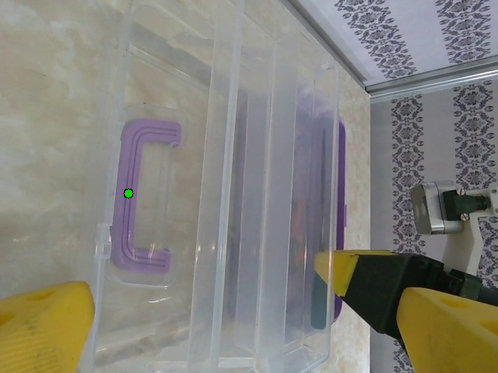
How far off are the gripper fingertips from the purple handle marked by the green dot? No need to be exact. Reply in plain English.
The gap is 181 millimeters.

